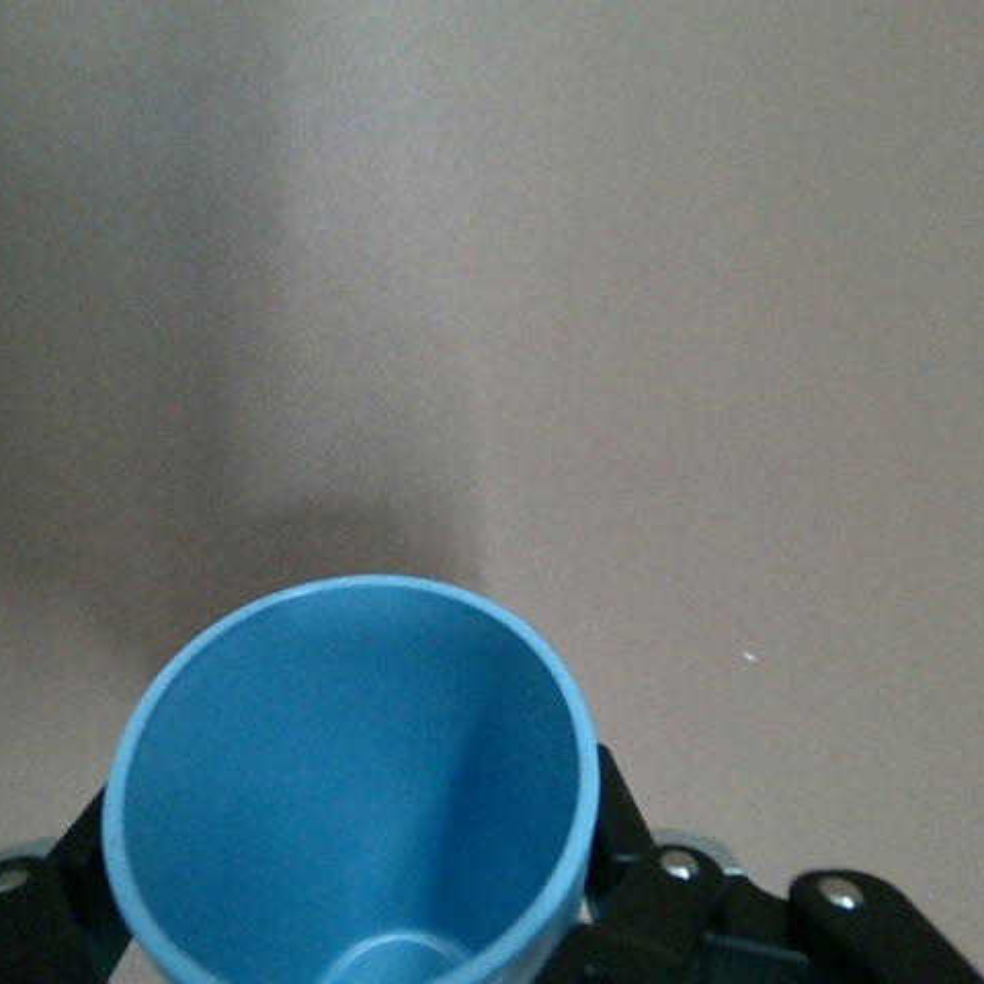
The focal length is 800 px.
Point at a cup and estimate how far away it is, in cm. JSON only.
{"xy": [353, 784], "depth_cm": 16.9}
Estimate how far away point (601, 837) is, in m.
0.121
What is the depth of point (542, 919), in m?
0.104
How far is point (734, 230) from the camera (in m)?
0.239
